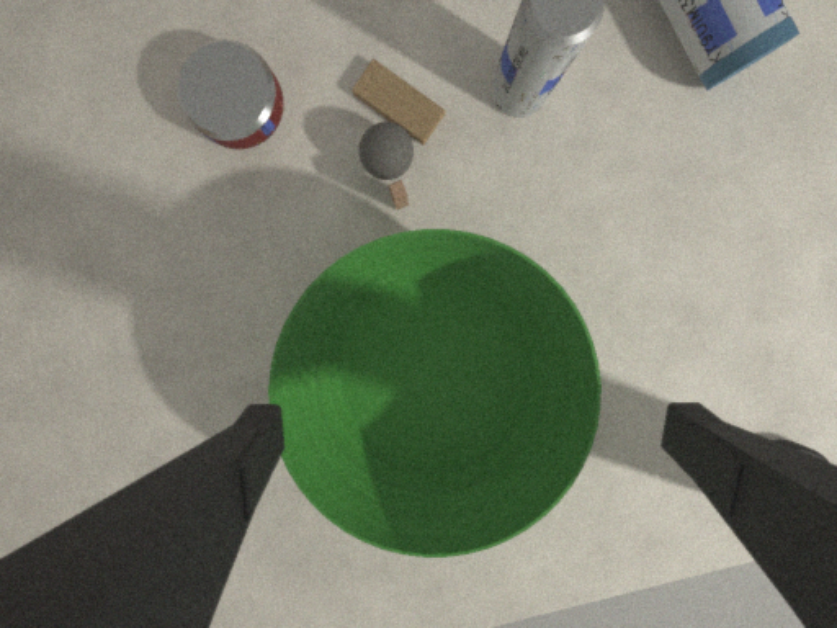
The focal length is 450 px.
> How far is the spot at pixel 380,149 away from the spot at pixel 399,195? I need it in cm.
4.2 cm
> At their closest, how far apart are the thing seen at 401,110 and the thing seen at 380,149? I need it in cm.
0.8 cm
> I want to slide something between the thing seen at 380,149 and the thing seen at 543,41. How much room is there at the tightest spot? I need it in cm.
8.7 cm
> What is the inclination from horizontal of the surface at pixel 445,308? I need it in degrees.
0°
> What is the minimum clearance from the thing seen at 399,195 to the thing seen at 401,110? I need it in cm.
4.7 cm
